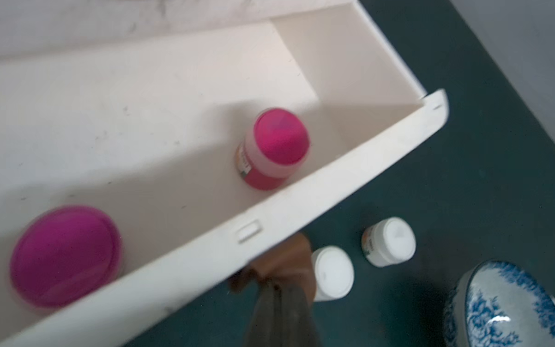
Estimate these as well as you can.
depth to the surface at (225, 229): 0.114 metres
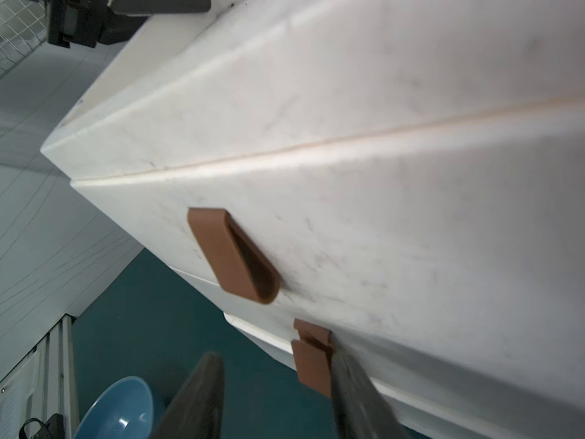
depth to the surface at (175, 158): 0.083 metres
